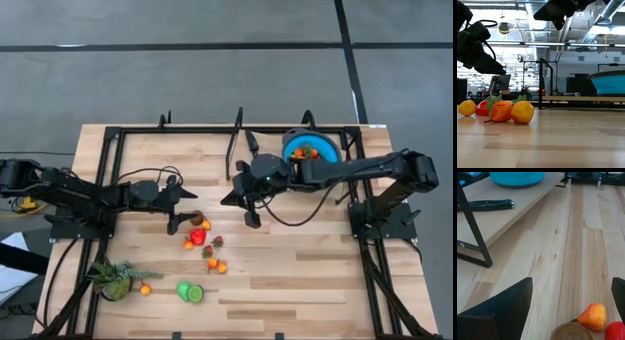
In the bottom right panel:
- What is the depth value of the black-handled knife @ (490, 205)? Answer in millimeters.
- approximately 311 millimeters
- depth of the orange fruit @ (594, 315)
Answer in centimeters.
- approximately 16.6 centimeters
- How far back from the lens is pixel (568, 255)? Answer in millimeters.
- approximately 278 millimeters
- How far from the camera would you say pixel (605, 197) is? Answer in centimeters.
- approximately 45.3 centimeters
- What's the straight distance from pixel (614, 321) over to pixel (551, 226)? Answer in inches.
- approximately 9.2 inches
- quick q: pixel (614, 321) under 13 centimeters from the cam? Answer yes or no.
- no
